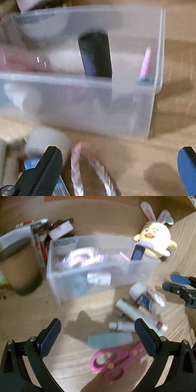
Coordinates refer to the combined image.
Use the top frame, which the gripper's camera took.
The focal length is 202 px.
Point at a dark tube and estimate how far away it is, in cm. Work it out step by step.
Pixel: (95, 55)
Opposite edges: (81, 57), (110, 54)
Span in pixels = √((110 − 81)² + (57 − 54)²) = 29 px
Physical span ≈ 2.5 cm
Distance from the camera = focal length × physical span / span in pixels = 202 × 2.5 / 29 = 17.4 cm
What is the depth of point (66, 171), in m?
0.176
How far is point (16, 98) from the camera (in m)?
0.190
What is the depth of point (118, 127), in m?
0.190
